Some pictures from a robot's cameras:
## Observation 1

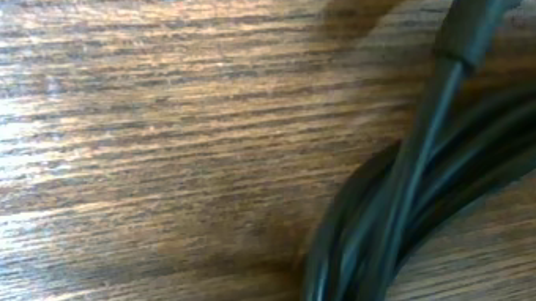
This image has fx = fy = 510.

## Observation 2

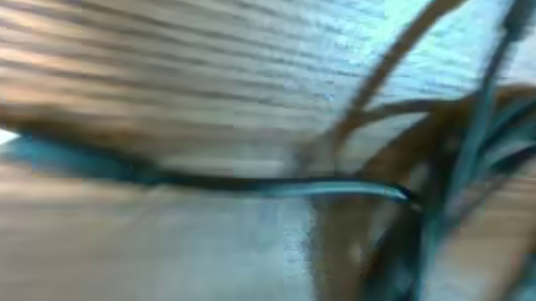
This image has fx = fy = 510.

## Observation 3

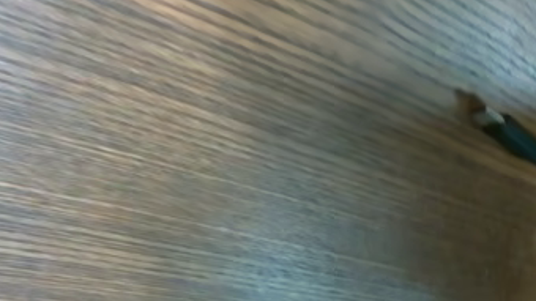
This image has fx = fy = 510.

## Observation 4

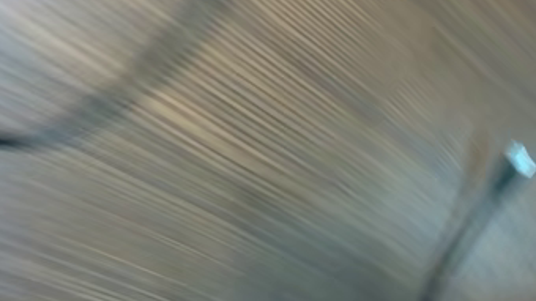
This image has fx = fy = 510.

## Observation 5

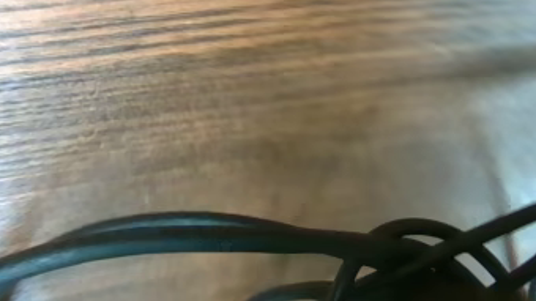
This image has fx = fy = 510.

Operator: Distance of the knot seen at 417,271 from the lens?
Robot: 12 cm
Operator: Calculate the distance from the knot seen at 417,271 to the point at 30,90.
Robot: 10 cm
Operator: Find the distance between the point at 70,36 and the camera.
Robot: 13 cm
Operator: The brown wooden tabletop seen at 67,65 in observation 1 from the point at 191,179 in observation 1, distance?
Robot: 2 cm
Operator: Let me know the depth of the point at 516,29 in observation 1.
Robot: 8 cm
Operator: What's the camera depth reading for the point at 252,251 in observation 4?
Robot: 22 cm
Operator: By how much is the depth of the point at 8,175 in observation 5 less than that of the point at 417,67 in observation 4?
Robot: 8 cm
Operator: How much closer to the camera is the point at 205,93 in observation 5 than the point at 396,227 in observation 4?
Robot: 10 cm
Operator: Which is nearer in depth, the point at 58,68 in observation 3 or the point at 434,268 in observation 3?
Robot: The point at 58,68 in observation 3
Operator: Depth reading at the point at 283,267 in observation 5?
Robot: 16 cm
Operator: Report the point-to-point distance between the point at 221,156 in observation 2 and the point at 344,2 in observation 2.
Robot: 4 cm
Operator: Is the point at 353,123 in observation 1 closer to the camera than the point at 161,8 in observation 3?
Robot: Yes
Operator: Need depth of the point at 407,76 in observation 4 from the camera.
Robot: 22 cm
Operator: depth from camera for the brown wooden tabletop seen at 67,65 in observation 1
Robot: 7 cm
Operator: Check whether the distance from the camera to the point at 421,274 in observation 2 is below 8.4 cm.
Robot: No
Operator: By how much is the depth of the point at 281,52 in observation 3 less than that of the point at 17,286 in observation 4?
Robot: 8 cm
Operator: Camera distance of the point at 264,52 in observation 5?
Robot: 14 cm
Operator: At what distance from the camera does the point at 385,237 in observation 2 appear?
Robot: 13 cm
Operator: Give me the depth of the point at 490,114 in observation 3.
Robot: 15 cm
